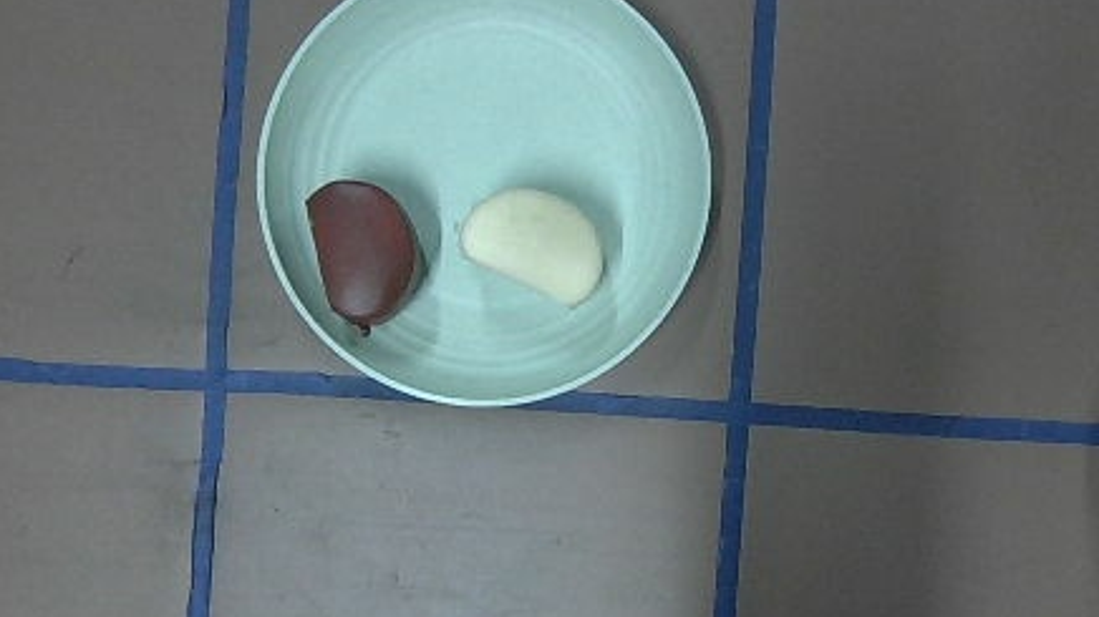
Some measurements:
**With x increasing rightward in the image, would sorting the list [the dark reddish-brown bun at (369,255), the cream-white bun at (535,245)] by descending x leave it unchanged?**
no

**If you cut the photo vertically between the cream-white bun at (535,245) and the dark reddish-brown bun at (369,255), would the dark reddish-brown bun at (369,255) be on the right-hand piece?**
no

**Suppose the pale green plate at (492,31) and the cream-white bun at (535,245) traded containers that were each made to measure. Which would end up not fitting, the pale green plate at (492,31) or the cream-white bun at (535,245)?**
the pale green plate

